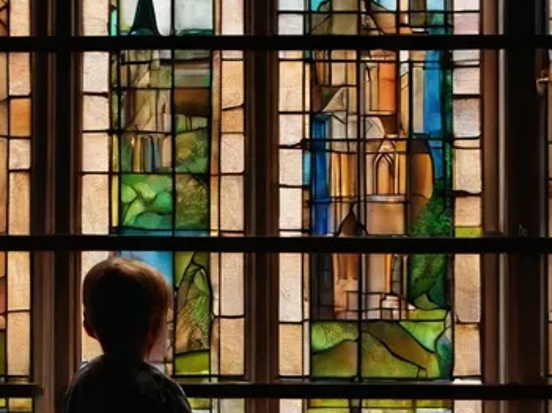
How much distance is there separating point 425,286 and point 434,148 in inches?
13.5

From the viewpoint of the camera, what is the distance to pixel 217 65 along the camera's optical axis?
2.70 metres

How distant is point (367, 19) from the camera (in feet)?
8.89

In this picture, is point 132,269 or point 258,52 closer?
point 132,269

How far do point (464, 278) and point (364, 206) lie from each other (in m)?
0.31

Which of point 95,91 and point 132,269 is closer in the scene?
point 132,269

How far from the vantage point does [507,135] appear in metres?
2.66

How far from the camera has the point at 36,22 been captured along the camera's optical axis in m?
2.68

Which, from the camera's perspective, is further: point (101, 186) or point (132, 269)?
point (101, 186)

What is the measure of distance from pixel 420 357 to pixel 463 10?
87cm

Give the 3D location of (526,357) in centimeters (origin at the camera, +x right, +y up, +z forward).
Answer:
(61, -37, 265)

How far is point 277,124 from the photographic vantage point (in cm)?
270

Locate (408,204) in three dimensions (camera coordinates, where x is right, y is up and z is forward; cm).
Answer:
(33, 0, 269)

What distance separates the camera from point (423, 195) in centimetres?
269

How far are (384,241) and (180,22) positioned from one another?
743 mm

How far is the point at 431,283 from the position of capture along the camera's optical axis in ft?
8.84

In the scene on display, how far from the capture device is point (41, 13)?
2684 mm

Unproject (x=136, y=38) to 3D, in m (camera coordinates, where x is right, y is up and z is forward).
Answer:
(-0.34, 0.41, 2.65)

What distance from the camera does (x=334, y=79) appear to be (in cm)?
270

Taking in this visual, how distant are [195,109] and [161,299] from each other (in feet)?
2.09

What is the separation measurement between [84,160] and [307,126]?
56 centimetres
